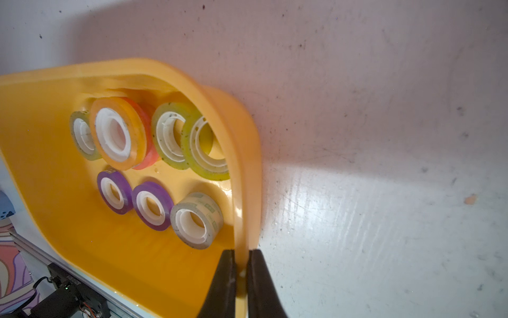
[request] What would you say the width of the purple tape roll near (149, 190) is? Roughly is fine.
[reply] Approximately 5 cm.
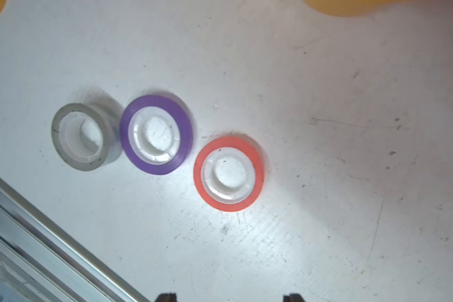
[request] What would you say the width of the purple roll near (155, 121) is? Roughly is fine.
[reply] Approximately 6 cm.
